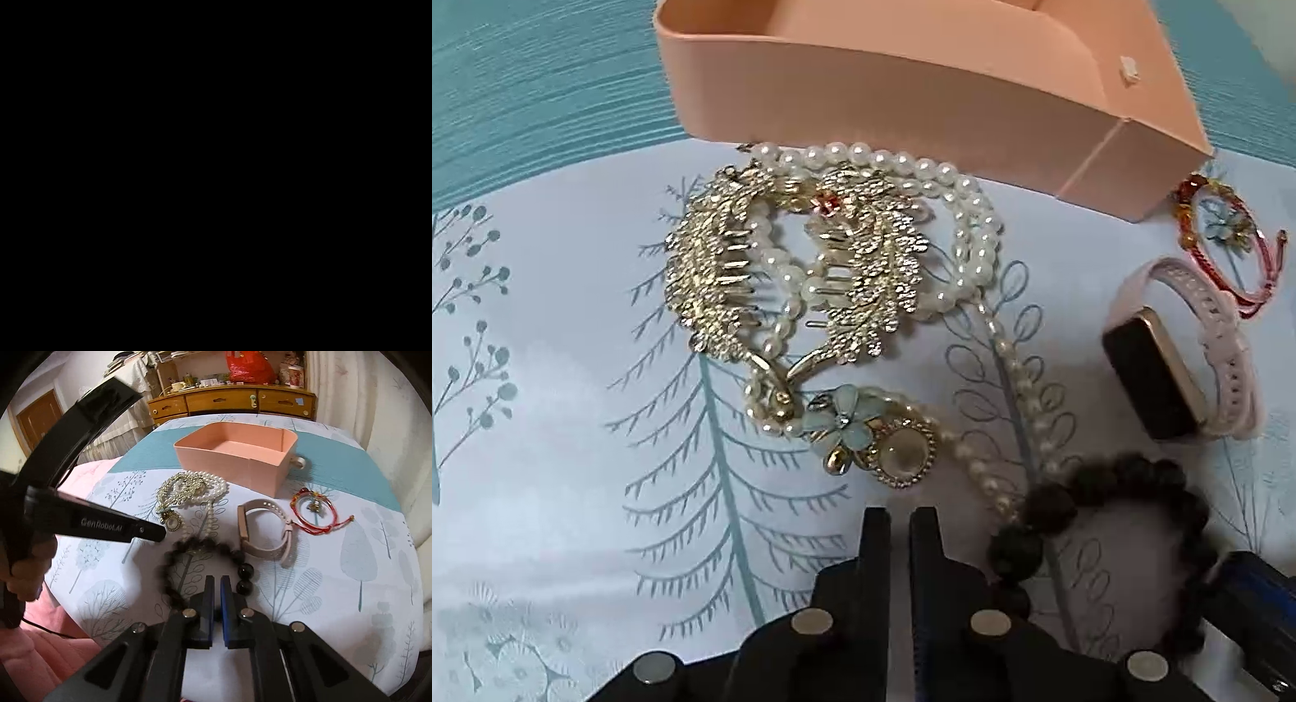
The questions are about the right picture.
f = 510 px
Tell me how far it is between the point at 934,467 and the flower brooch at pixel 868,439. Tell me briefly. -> I get 2.0 cm.
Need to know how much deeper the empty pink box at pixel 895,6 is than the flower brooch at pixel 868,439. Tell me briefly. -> Just about 5.5 cm.
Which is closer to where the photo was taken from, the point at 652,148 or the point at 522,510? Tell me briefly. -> That would be the point at 522,510.
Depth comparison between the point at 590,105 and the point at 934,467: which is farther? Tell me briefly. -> The point at 590,105, by depth.
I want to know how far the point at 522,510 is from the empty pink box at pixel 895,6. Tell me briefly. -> That's roughly 23.9 cm.
